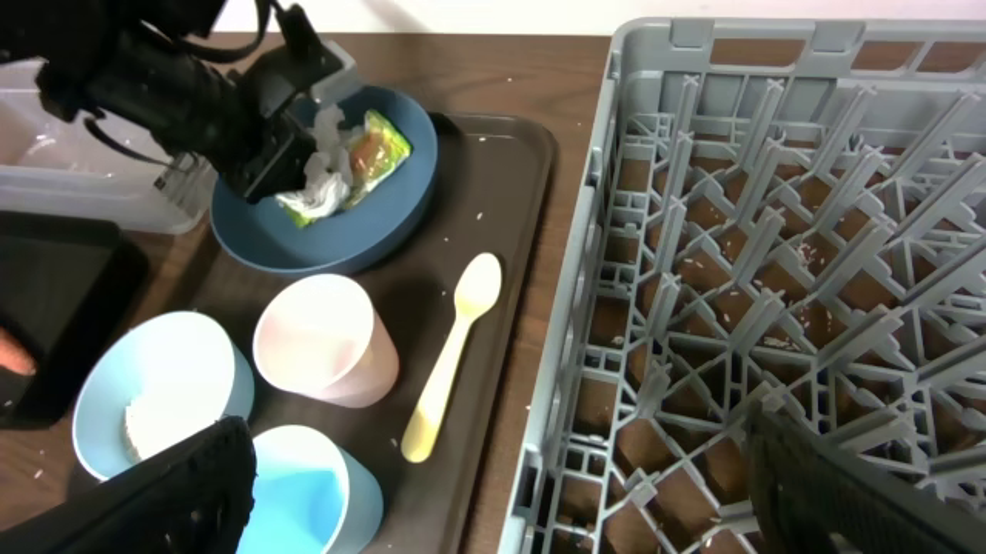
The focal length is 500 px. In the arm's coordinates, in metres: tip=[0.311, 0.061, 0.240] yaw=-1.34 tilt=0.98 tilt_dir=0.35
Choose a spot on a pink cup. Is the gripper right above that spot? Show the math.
Pink cup: at (324, 345)
Spot straight below the gripper: (559, 535)
Offset right in the picture ≈ -0.151 m
Offset up in the picture ≈ 0.116 m
Picture right, in the arm's axes = (cos(yaw), sin(yaw)) = (cos(-1.34), sin(-1.34)) = (0.229, -0.973)
Picture up, in the arm's axes = (-sin(yaw), cos(yaw)) = (0.973, 0.229)
Move = offset right × picture right + offset up × picture up = -0.151 × (0.229, -0.973) + 0.116 × (0.973, 0.229) = (0.078, 0.173) m
New position = tip + move = (0.311, 0.061) + (0.078, 0.173) = (0.389, 0.234) m
Length of the move = √(0.078² + 0.173²) = 0.190 m
Lined up (within 0.02 m)? 0.190 ≥ 0.02, so no
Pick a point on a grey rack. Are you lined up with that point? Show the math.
Grey rack: at (803, 156)
Spot straight below the gripper: (559, 535)
Offset right in the picture ≈ 0.206 m
Offset up in the picture ≈ 0.259 m
Picture right, in the arm's axes = (cos(yaw), sin(yaw)) = (cos(-1.34), sin(-1.34)) = (0.229, -0.973)
Picture up, in the arm's axes = (-sin(yaw), cos(yaw)) = (0.973, 0.229)
Move = offset right × picture right + offset up × picture up = 0.206 × (0.229, -0.973) + 0.259 × (0.973, 0.229) = (0.299, -0.141) m
New position = tip + move = (0.311, 0.061) + (0.299, -0.141) = (0.610, -0.080) m
Length of the move = √(0.299² + (-0.141)²) = 0.331 m
Lined up (within 0.02 m)? 0.331 ≥ 0.02, so no
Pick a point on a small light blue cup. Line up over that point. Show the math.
Small light blue cup: at (316, 514)
Spot straight below the gripper: (559, 535)
Offset right in the picture ≈ -0.158 m
Offset up in the picture ≈ 0.013 m
Picture right, in the arm's axes = (cos(yaw), sin(yaw)) = (cos(-1.34), sin(-1.34)) = (0.229, -0.973)
Picture up, in the arm's axes = (-sin(yaw), cos(yaw)) = (0.973, 0.229)
Move = offset right × picture right + offset up × picture up = -0.158 × (0.229, -0.973) + 0.013 × (0.973, 0.229) = (-0.024, 0.157) m
New position = tip + move = (0.311, 0.061) + (-0.024, 0.157) = (0.287, 0.218) m
Length of the move = √((-0.024)² + 0.157²) = 0.159 m
Already lined up (within 0.02 m)? 0.159 ≥ 0.02, so no
